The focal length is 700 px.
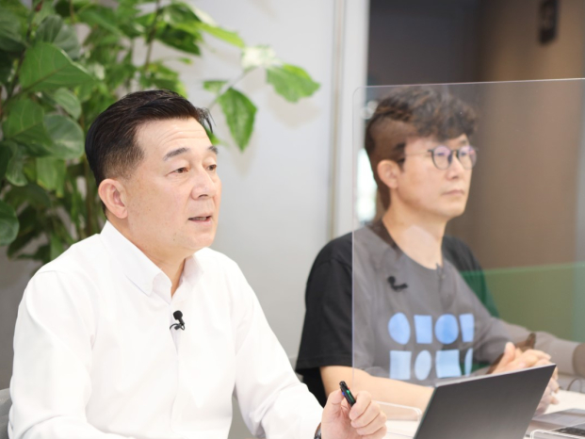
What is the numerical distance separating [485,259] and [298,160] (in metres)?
1.77

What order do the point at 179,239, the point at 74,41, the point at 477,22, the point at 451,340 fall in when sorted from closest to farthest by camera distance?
the point at 179,239
the point at 451,340
the point at 74,41
the point at 477,22

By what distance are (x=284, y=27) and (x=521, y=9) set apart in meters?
1.11

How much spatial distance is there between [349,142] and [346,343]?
169cm

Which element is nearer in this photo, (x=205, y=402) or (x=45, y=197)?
(x=205, y=402)

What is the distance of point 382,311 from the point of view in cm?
175

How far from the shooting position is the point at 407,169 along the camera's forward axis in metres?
1.78

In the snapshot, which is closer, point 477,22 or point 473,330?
point 473,330

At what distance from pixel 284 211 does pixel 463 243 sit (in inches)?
68.1

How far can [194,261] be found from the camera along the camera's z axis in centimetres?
158

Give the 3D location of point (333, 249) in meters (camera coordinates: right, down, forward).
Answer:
(0.12, 0.09, 2.03)

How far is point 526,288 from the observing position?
1719 mm

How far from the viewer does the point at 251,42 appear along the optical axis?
134 inches

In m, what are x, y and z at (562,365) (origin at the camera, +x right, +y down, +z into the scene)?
(0.62, 0.33, 1.58)

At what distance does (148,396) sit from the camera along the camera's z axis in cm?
142

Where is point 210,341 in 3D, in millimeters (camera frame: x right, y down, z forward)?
(-181, 270, 1544)

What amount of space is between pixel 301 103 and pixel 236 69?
361 mm

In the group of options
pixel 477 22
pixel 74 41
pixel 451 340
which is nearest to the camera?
pixel 451 340

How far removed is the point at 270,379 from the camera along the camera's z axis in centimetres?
160

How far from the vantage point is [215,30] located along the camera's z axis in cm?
270

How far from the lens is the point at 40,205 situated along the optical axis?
8.41ft

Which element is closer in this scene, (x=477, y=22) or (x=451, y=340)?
(x=451, y=340)

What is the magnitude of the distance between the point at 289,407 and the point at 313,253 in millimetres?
1947
